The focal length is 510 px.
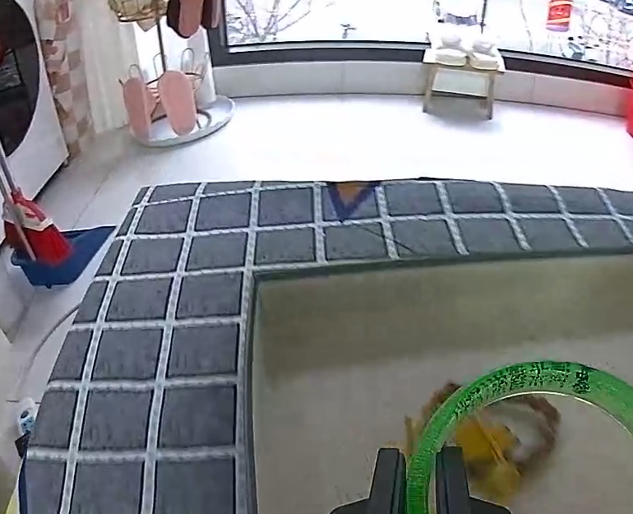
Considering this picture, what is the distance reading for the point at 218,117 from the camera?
1.746m

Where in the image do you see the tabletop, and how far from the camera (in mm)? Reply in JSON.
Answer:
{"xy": [200, 351], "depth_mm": 253}

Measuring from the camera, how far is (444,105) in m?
1.759

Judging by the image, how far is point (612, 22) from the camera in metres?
1.607

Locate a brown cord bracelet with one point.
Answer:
[524, 437]

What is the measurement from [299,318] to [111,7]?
162.7cm

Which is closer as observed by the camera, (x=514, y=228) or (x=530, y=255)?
(x=530, y=255)

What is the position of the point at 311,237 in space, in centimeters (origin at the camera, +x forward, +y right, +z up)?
(31.8, -0.4, 1.2)

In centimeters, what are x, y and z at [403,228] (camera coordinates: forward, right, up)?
(31.8, 5.4, 1.8)

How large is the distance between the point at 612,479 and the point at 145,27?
5.782 ft

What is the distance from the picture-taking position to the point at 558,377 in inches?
4.93

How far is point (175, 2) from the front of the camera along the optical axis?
1.355 metres

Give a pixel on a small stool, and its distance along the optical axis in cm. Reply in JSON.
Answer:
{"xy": [463, 79], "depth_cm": 167.5}

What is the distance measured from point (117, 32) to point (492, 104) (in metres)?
1.336

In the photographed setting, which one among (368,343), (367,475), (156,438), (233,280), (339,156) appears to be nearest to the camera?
(367,475)

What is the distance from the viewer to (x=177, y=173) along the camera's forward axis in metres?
1.495

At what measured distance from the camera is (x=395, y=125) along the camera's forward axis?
1651mm

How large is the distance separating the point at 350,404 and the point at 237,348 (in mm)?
68

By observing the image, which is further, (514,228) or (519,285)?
(514,228)

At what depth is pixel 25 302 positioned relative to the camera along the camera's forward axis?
1.114 m
